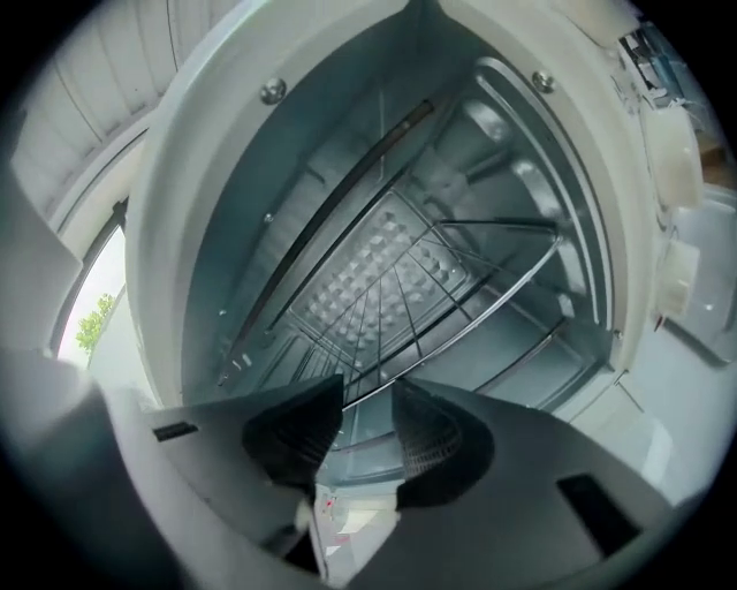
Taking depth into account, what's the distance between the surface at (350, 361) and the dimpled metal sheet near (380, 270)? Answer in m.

A straight line from the surface at (350, 361) to the dimpled metal sheet near (380, 270) would be 0.209m long.

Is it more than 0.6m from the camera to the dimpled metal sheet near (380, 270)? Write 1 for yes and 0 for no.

0

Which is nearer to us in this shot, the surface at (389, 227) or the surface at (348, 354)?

Between the surface at (348, 354) and the surface at (389, 227), the nearer to the camera turns out to be the surface at (389, 227).

